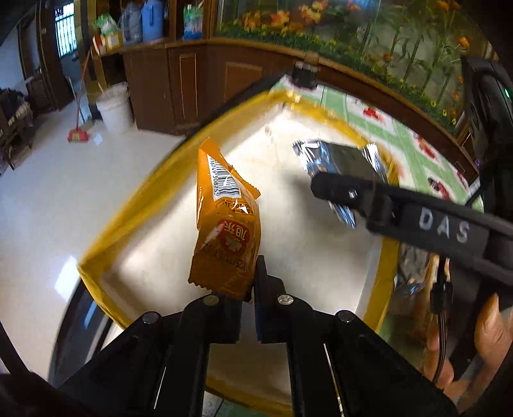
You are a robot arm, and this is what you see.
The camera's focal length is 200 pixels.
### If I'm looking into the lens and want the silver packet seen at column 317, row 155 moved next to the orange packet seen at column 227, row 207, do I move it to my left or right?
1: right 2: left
1

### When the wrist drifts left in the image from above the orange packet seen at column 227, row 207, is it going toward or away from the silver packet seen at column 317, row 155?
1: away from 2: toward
1

